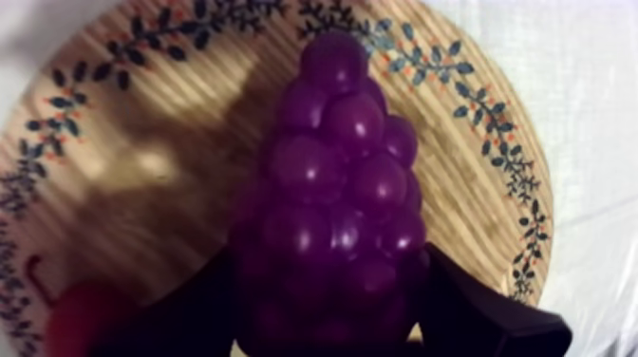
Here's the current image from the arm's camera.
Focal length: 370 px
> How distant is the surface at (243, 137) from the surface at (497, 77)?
0.121 meters
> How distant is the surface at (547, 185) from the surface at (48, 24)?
0.266 meters
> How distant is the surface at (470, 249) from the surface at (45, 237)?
0.215 meters
